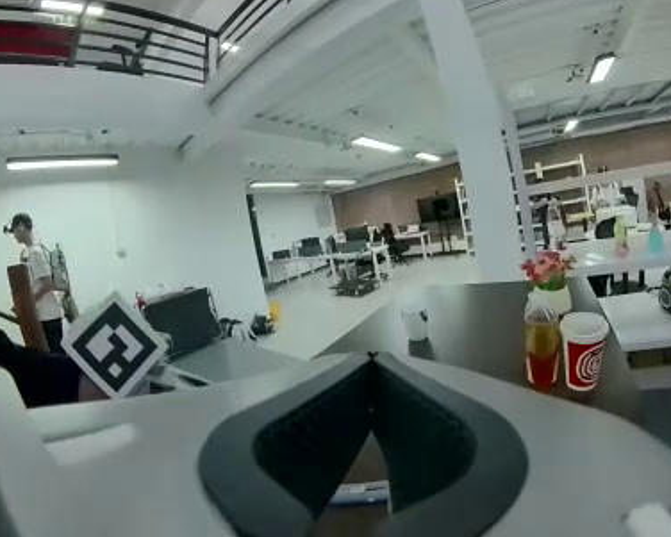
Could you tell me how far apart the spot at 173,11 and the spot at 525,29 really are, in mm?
Approximately 4692 mm.
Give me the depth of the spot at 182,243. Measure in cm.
Approximately 337.0 cm.
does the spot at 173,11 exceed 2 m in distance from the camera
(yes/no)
Yes.
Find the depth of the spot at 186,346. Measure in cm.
Approximately 288.8 cm.
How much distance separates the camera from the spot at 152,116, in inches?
Approximately 83.1 in.
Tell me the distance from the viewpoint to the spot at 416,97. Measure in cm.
Approximately 277.1 cm.
